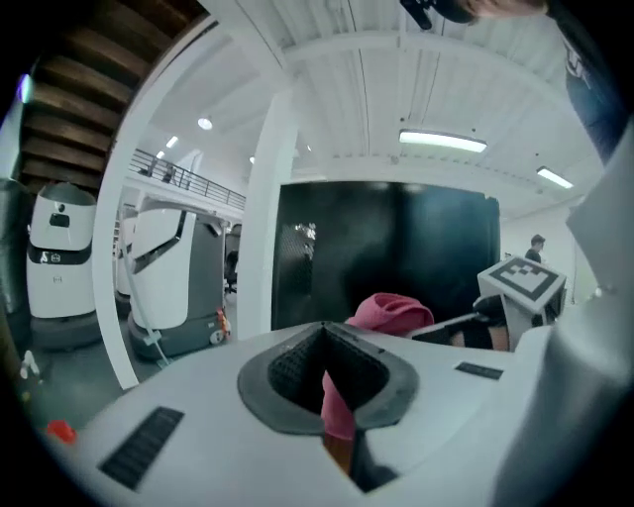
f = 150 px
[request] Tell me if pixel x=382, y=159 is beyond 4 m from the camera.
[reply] No.
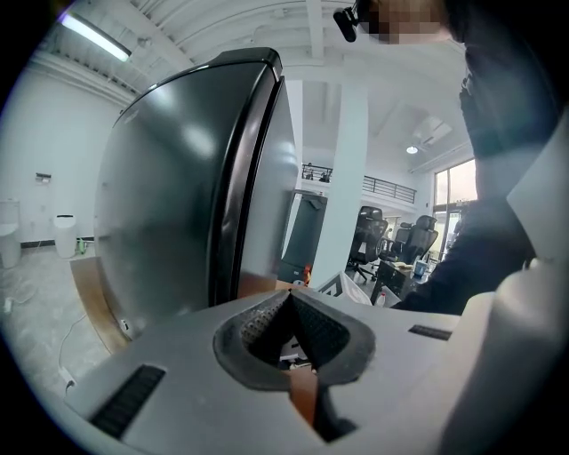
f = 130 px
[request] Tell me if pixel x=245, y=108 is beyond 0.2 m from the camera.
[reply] No.
